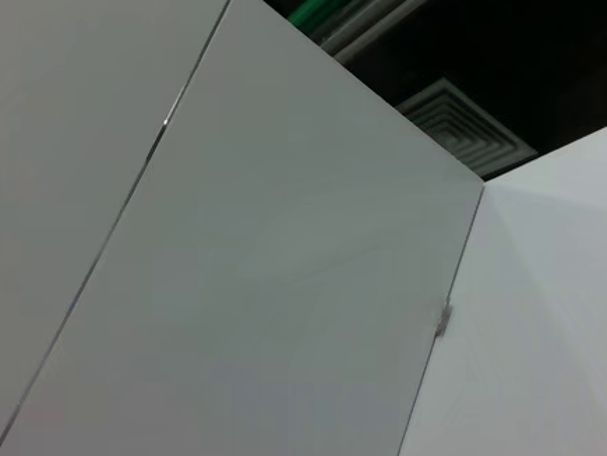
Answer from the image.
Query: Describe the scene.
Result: The view looks up along smooth, pale grey and white panels that meet at narrow seams. Above their top edges is a dark ceiling area with a square vent and some pipes, one of them green.
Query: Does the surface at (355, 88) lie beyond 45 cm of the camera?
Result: Yes
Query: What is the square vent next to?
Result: The top edge of the pale panels
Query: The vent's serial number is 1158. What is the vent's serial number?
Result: 1158
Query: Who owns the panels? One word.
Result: Unknown
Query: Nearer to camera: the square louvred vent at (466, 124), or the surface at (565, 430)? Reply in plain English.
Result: Closer: the surface at (565, 430)
